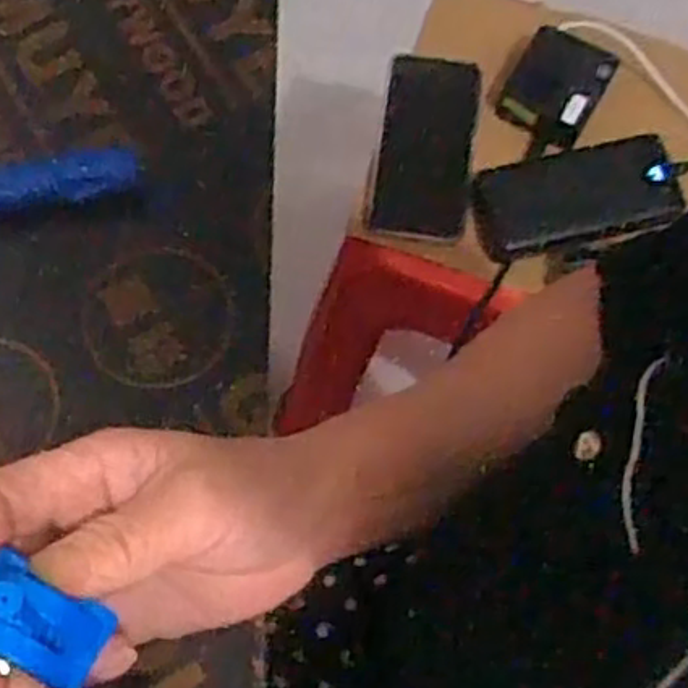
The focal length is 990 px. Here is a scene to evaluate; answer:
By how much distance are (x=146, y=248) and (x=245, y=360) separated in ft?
0.209

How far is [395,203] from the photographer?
81.4cm

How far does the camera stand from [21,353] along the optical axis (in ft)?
1.336

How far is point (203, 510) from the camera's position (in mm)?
314

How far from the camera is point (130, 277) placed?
41.9 centimetres

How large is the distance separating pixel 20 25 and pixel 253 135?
12.7 centimetres

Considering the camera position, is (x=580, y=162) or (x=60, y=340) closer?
(x=60, y=340)

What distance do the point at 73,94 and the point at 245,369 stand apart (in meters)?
0.152

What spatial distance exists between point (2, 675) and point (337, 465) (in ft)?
0.450

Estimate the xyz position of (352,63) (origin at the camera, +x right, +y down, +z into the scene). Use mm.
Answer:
(9, -395, 1457)

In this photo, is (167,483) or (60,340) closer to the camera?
(167,483)

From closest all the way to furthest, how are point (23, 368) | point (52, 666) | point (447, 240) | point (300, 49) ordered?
point (52, 666), point (23, 368), point (447, 240), point (300, 49)

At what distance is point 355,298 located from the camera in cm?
83.9

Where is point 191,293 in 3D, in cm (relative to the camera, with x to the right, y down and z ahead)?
(-6.5, -2.1, 42.0)

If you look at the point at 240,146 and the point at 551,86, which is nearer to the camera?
the point at 240,146

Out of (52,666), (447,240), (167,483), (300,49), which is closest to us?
(52,666)

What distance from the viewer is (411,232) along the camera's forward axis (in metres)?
0.813

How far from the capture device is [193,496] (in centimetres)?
31.5

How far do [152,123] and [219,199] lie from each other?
0.166ft

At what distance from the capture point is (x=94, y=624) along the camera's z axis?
295mm

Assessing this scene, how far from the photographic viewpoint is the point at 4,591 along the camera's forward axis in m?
0.289

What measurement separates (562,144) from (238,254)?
0.488m

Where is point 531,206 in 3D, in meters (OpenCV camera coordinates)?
(0.149, -0.108, 0.823)
